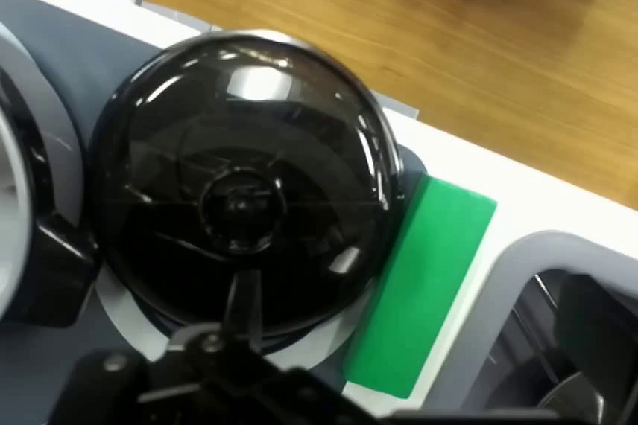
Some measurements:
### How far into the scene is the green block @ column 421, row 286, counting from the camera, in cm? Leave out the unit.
21.5

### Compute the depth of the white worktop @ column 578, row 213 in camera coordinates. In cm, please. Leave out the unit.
22.4

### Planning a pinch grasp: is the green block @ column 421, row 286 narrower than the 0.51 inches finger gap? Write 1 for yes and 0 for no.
0

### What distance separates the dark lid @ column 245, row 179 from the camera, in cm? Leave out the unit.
20.3

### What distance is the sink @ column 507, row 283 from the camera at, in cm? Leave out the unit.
22.9

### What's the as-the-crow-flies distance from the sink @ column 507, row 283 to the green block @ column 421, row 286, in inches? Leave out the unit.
1.6

